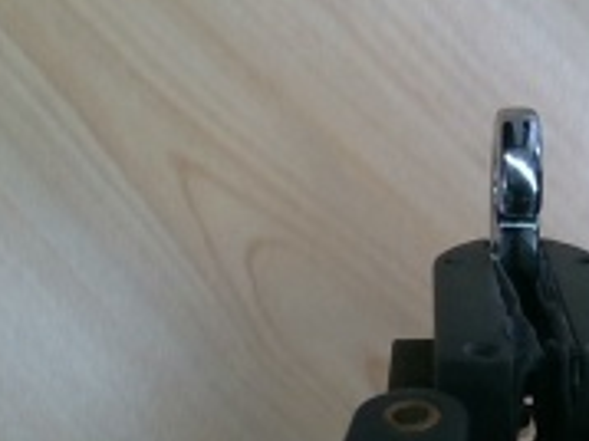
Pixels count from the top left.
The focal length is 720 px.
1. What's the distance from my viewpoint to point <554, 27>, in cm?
17.8 cm, roughly.
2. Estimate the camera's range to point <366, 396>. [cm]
It's about 18.0 cm away.
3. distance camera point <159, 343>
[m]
Roughly 0.195 m.
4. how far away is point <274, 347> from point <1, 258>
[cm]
About 7.7 cm apart.
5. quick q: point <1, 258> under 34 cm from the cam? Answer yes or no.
yes
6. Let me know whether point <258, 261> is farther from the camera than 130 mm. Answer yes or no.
yes
